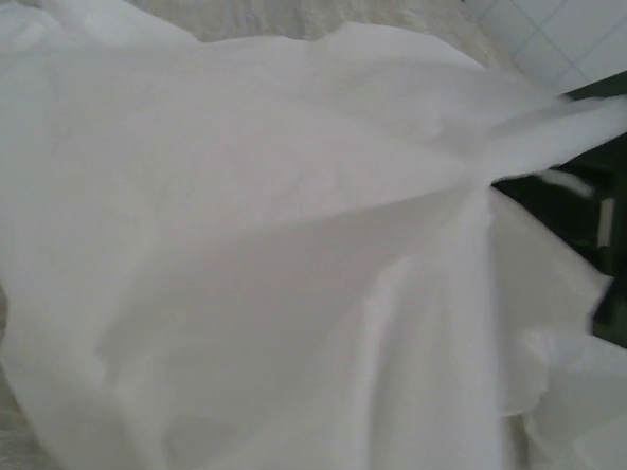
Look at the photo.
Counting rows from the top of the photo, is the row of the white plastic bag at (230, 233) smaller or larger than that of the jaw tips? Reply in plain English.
The row number is smaller for the white plastic bag at (230, 233).
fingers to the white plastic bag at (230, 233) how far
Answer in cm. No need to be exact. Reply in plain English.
About 16 cm from the white plastic bag at (230, 233).
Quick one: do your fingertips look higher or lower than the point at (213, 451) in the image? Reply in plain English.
In the image, the fingertips appear higher than the point at (213, 451).
